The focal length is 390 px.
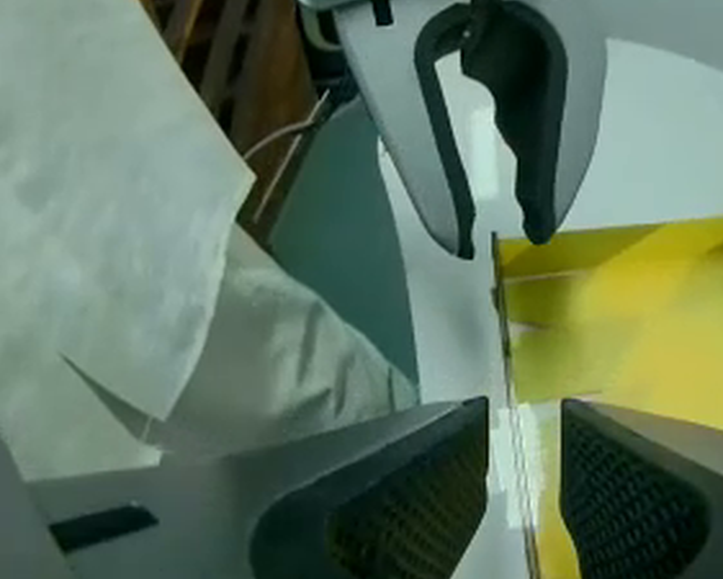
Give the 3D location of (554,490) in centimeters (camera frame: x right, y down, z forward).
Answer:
(9.4, 11.4, 18.8)

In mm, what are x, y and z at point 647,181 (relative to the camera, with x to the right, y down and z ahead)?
(258, -97, 282)

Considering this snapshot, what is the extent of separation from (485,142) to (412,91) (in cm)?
27.3

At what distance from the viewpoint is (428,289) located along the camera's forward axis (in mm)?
290

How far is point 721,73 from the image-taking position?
341 millimetres

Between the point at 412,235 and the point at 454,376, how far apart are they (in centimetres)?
12.9

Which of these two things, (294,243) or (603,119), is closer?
(603,119)

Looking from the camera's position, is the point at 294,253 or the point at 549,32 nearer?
the point at 549,32

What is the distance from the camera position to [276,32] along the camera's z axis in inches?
54.33

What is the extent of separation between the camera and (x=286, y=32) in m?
1.438

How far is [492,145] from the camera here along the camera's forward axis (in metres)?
0.358

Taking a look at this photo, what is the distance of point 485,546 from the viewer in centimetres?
18.8

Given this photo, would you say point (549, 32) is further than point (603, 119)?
No

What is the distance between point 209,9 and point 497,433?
131.5 cm

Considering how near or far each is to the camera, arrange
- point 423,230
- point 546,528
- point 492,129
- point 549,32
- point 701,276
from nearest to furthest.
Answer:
1. point 549,32
2. point 546,528
3. point 701,276
4. point 423,230
5. point 492,129

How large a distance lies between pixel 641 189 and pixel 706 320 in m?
0.150

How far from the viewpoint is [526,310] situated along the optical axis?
9.94 inches

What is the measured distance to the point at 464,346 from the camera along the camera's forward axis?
0.256 meters

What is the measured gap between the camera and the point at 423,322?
276 mm

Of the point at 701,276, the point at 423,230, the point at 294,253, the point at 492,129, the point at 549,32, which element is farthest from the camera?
the point at 294,253

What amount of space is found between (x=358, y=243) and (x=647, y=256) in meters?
1.170

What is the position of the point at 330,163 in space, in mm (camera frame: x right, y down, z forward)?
(-147, -515, 1645)

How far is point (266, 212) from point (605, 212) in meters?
1.300
